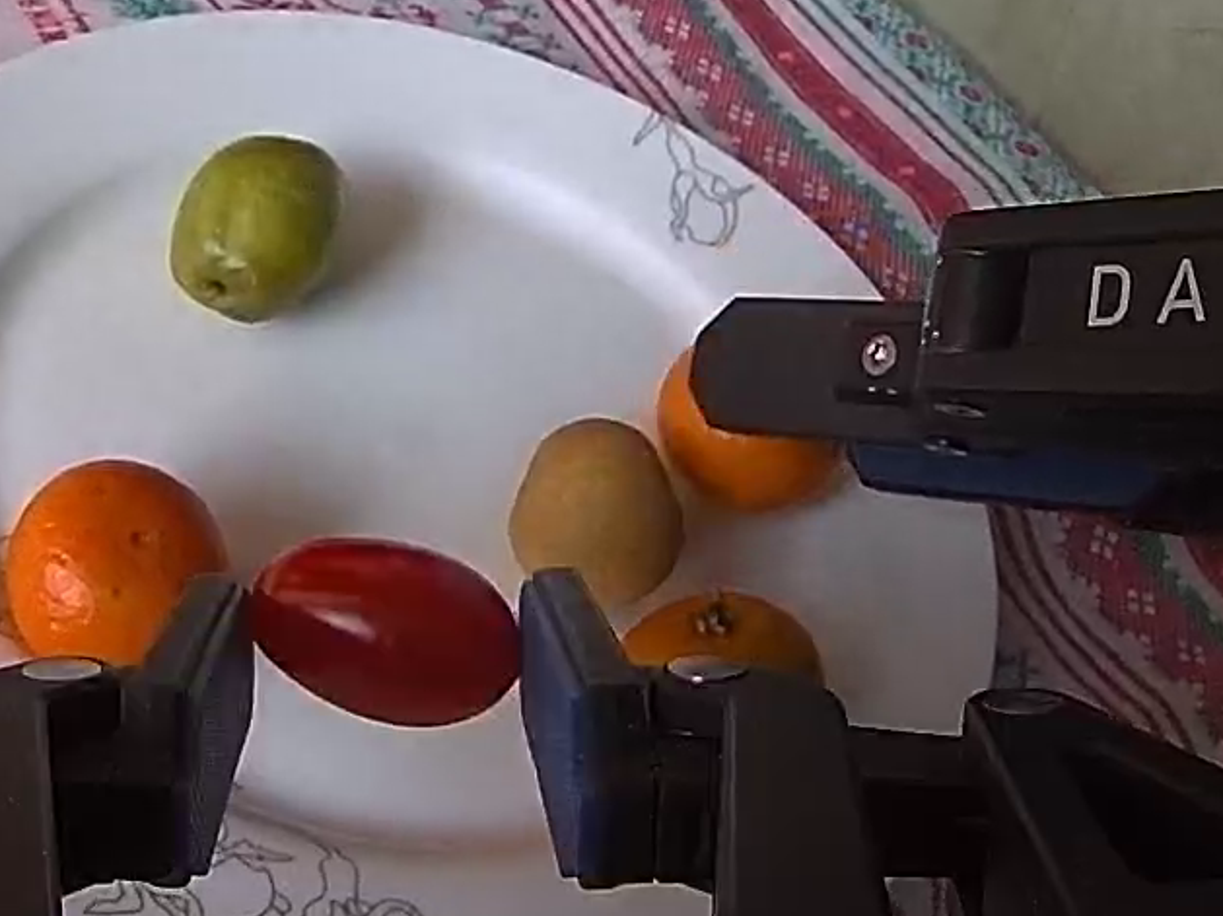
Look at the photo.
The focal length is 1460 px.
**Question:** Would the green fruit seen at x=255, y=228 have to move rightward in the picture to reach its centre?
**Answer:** Yes

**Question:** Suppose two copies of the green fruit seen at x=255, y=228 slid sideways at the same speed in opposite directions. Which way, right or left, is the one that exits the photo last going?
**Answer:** Right

